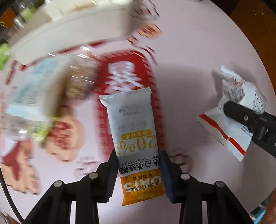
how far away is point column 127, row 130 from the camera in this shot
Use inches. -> Approximately 4.4 inches.
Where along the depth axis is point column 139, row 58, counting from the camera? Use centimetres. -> Somewhere near 20.8 centimetres.
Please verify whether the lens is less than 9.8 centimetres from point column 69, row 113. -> no
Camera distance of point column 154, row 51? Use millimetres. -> The depth is 214 millimetres.
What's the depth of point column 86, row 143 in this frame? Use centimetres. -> Somewhere near 16.9 centimetres.
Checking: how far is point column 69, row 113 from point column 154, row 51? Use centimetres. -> 19.2 centimetres or so.
